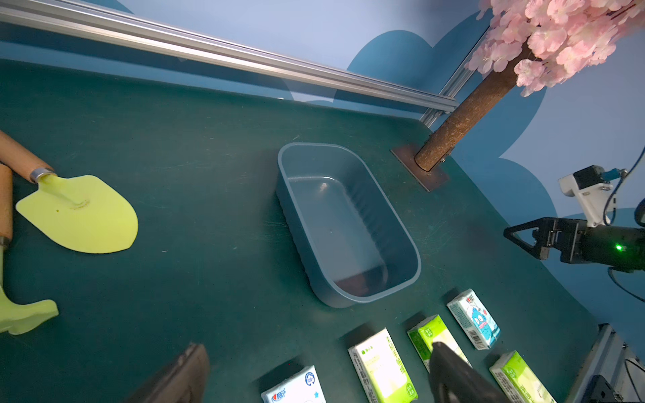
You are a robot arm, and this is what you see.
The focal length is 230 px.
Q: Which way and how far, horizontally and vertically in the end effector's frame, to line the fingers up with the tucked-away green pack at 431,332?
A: Right 5.9 inches; down 6.9 inches
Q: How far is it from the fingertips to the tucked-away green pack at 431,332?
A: 10.6 inches
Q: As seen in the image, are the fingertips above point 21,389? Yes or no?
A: Yes
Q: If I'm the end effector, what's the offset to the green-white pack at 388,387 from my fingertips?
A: Right 3.0 inches; down 6.8 inches; forward 3.0 inches
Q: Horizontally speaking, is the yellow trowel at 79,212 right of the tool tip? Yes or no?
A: No
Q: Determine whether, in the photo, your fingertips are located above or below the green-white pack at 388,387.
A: Above
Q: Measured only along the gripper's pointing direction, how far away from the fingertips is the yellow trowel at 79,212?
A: 5.8 inches
